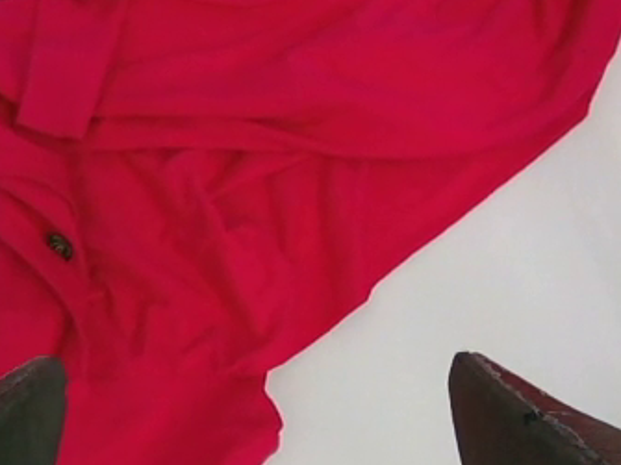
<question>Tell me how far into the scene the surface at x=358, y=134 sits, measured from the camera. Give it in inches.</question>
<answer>It's roughly 18.8 inches from the lens.</answer>
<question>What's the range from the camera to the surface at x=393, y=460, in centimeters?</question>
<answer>Depth: 46.1 centimeters.</answer>
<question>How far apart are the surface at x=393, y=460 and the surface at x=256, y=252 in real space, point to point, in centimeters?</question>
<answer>16.0 centimeters or so.</answer>
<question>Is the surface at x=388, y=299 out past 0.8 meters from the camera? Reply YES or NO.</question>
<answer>NO</answer>
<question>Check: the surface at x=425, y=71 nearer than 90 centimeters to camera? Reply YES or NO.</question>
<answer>YES</answer>
